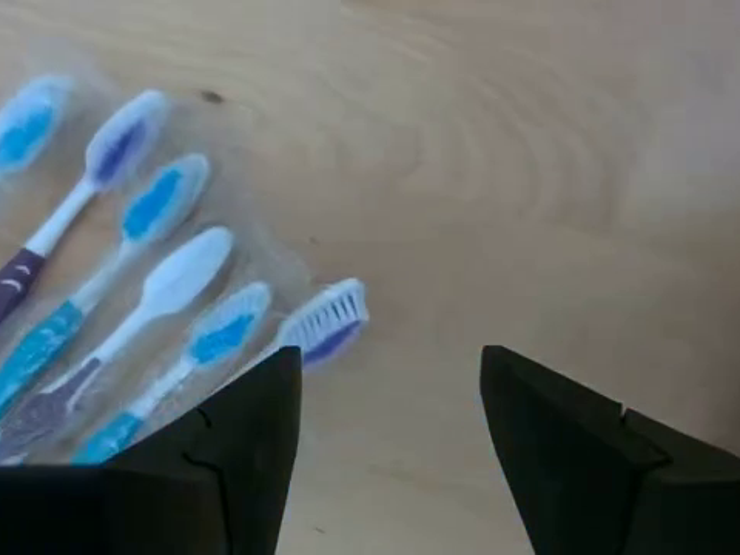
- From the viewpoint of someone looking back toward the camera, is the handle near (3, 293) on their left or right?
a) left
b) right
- b
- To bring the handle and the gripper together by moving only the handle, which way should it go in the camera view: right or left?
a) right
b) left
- a
